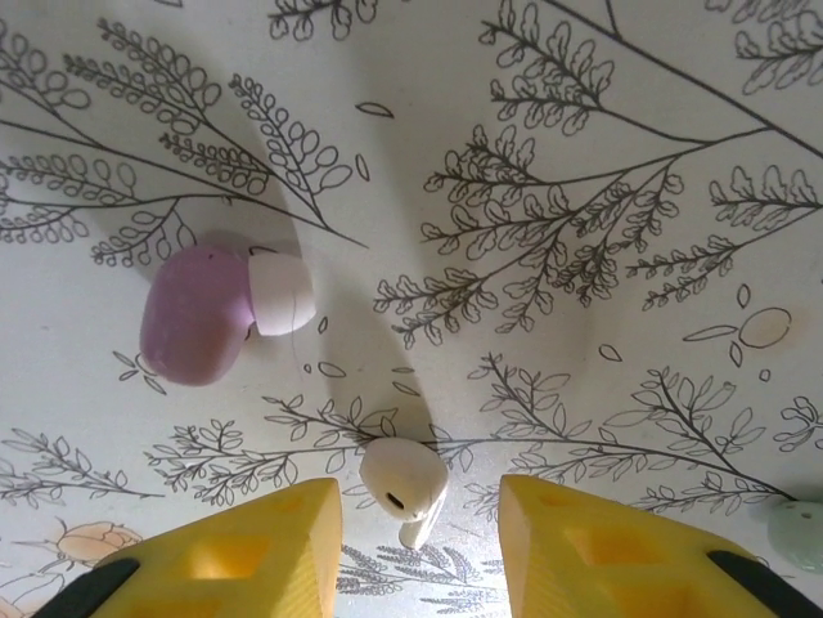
Sorting the image centre and the lilac oval case near x=198, y=316 by x ascending, which comes first, the object or the centre? The object.
If the lilac oval case near x=198, y=316 were nudged away from the picture's centre line, which way would it travel, right or left? Left.
